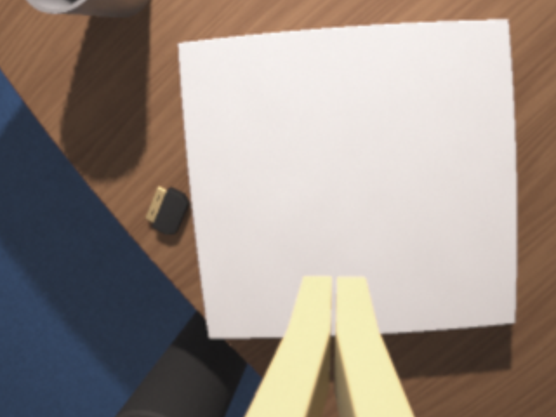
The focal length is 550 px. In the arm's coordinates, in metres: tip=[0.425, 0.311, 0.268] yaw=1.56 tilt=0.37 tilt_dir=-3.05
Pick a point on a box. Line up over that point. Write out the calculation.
Box: at (355, 172)
Spot straight below the gripper: (352, 168)
Offset right in the picture ≈ 0.002 m
Offset up in the picture ≈ -0.002 m
Picture right, in the arm's axes = (cos(yaw), sin(yaw)) = (cos(1.56), sin(1.56)) = (0.011, 1.000)
Picture up, in the arm's axes = (-sin(yaw), cos(yaw)) = (-1.000, 0.011)
Move = offset right · picture right + offset up · picture up = 0.002 · (0.011, 1.000) + (-0.002) · (-1.000, 0.011) = (0.002, 0.002) m
Target = tip + move = (0.425, 0.311) + (0.002, 0.002) = (0.427, 0.313) m
Length of the move = √(0.002² + 0.002²) = 0.003 m
Already lined up (within 0.02 m)? 0.003 < 0.02, so yes
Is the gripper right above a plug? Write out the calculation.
Plug: at (167, 211)
Spot straight below the gripper: (352, 168)
Offset right in the picture ≈ -0.136 m
Offset up in the picture ≈ -0.038 m
Picture right, in the arm's axes = (cos(yaw), sin(yaw)) = (cos(1.56), sin(1.56)) = (0.011, 1.000)
Picture up, in the arm's axes = (-sin(yaw), cos(yaw)) = (-1.000, 0.011)
Move = offset right · picture right + offset up · picture up = -0.136 · (0.011, 1.000) + (-0.038) · (-1.000, 0.011) = (0.037, -0.136) m
Target = tip + move = (0.425, 0.311) + (0.037, -0.136) = (0.462, 0.175) m
Length of the move = √(0.037² + (-0.136)²) = 0.141 m
Lined up (within 0.02 m)? 0.141 ≥ 0.02, so no
